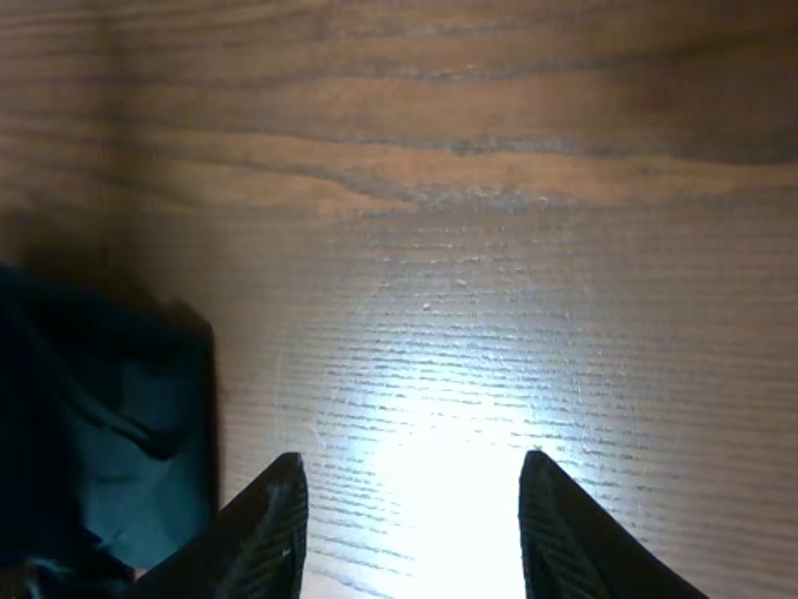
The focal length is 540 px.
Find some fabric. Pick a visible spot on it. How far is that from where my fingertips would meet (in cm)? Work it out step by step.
Where the fingertips would meet: pixel (411, 495), depth ≈ 9.5 cm
Fabric: pixel (49, 388), depth ≈ 22.9 cm
Ahead = object depth − fingertip depth = 22.9 − 9.5 = 13.4 cm
Right of the fingertips ≈ -15.5 cm
Down from the fingertips ≈ 0.4 cm
Total distance = √(ahead² + right² + down²) = √(13.4² + (-15.5)² + 0.4²) = 20.5 cm
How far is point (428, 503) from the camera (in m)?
0.227
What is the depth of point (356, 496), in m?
0.238
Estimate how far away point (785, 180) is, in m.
0.169
